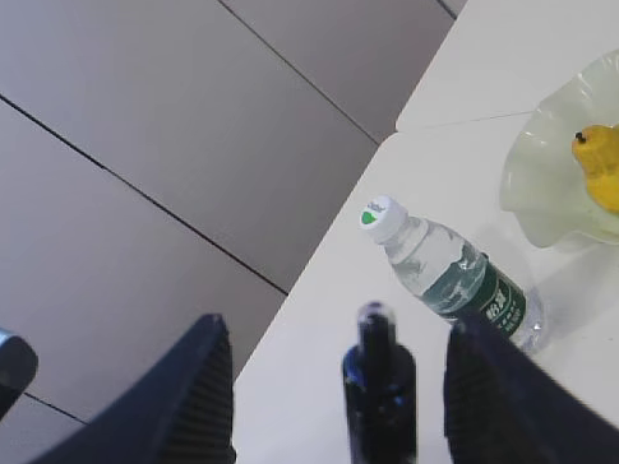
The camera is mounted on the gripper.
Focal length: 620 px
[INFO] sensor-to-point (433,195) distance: 75.3 cm
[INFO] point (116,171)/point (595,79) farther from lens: Point (116,171)
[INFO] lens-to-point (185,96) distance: 112.2 cm
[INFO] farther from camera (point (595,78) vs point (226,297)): Point (226,297)
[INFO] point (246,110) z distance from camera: 117.6 cm
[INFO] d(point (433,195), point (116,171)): 58.9 cm
